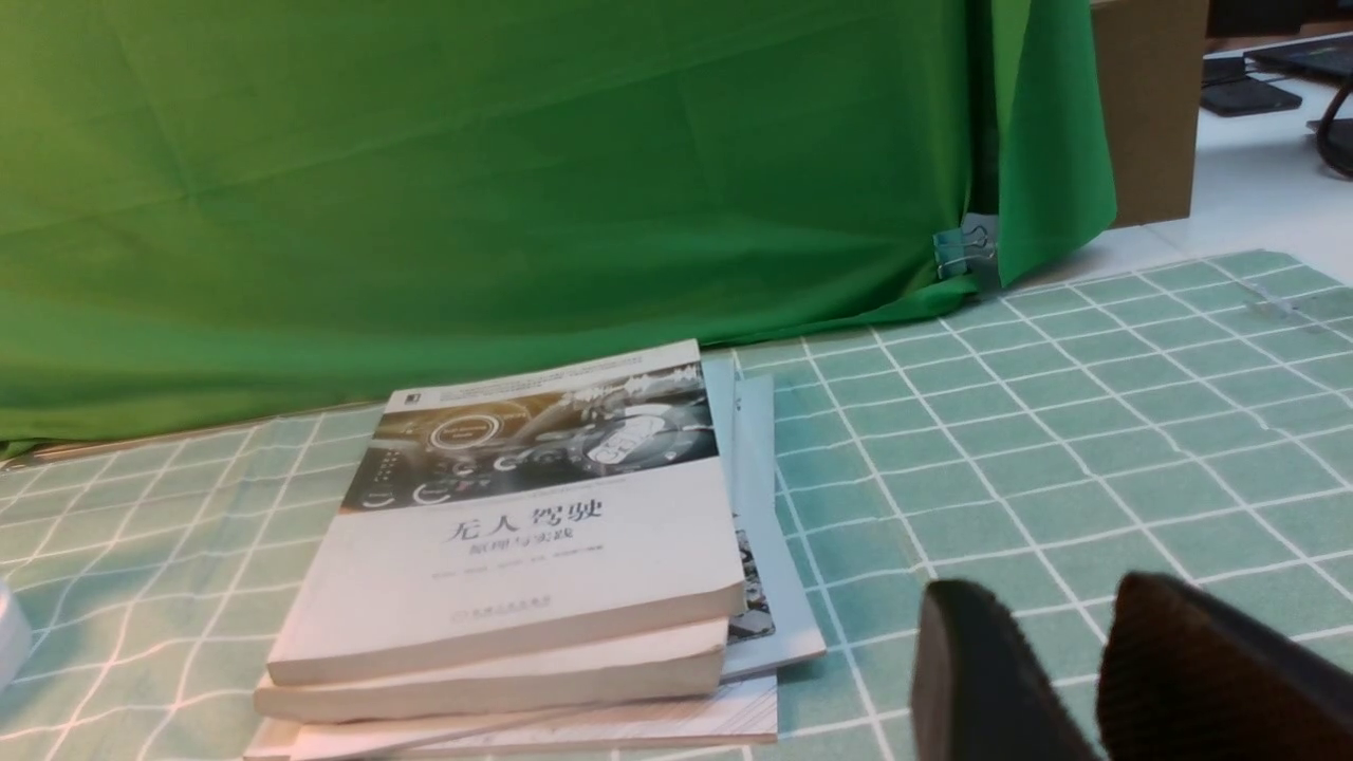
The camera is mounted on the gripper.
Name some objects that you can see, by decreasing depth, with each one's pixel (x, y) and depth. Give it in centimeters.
- black electronic device: [1216, 71], 108.8 cm
- black electronic device: [1246, 95], 99.5 cm
- brown cardboard box: [1150, 53], 68.3 cm
- metal binder clip: [960, 251], 64.7 cm
- green cloth: [211, 211], 62.2 cm
- white plastic object: [15, 630], 45.2 cm
- white paperback book: [584, 502], 43.7 cm
- white paperback book: [778, 628], 37.8 cm

